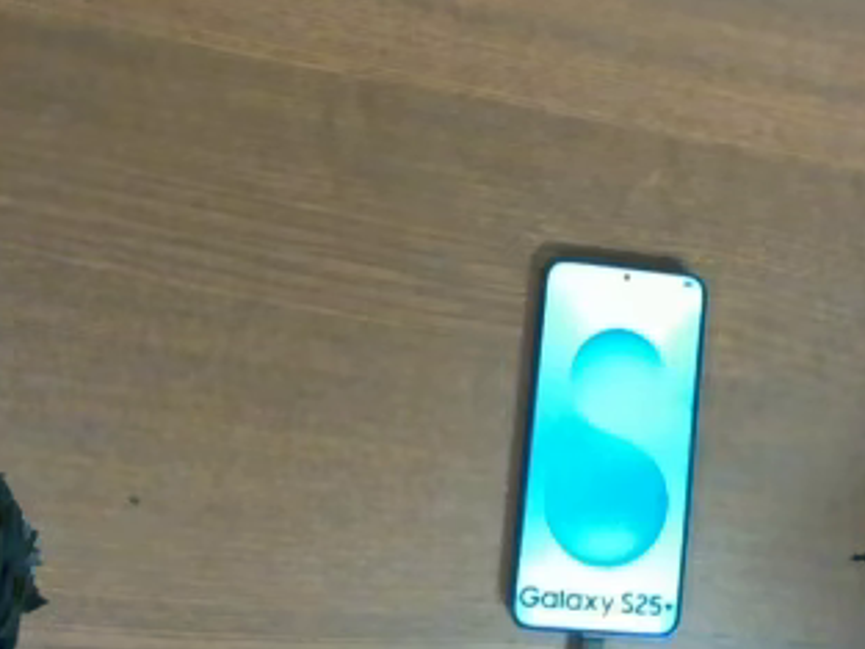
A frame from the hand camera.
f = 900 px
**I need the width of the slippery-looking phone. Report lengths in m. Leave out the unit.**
0.076

